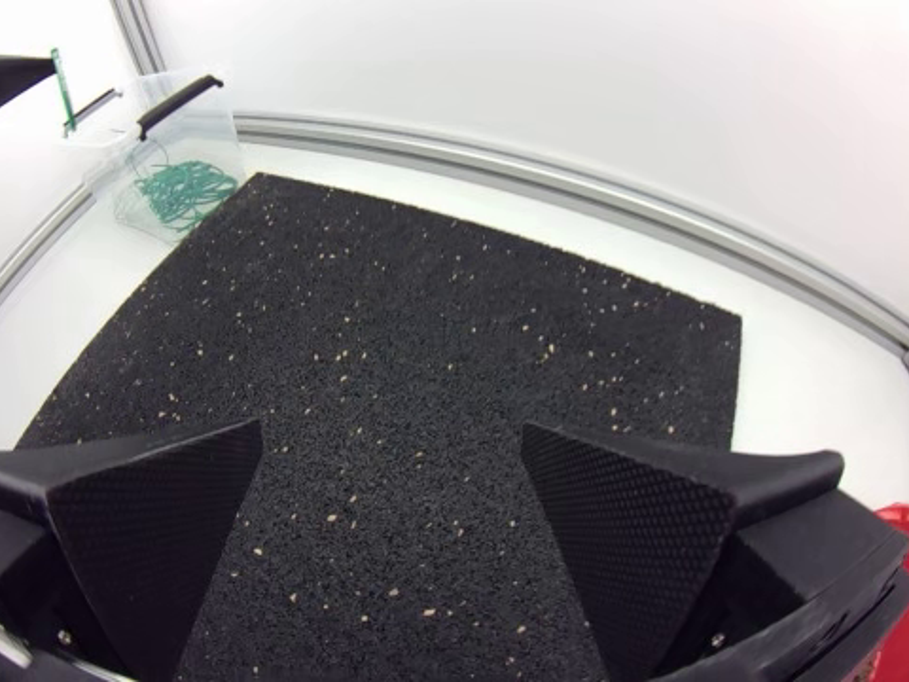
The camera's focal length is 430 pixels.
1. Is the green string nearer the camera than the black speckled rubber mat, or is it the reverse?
black speckled rubber mat
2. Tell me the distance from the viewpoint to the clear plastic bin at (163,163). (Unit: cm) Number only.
43.4
